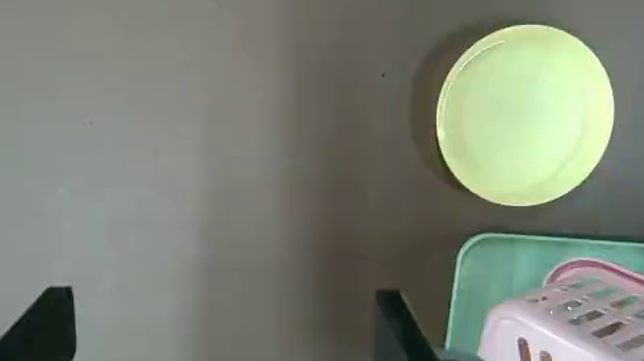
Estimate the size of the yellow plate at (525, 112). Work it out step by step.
True span ≈ 18.4 cm
Edges: (525, 25), (525, 205)
Span in pixels = 205 − 25 = 180 px
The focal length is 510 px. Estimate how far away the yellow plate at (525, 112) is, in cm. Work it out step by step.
Depth = focal length × true span ÷ span in pixels = 510 × 18.4 ÷ 180 = 52.1 cm
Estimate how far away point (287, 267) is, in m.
0.540
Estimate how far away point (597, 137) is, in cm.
52.4
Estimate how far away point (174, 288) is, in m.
0.538
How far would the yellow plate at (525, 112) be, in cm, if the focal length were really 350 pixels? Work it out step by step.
Depth = focal length × true span ÷ span in pixels = 350 × 18.4 ÷ 180 = 35.8 cm
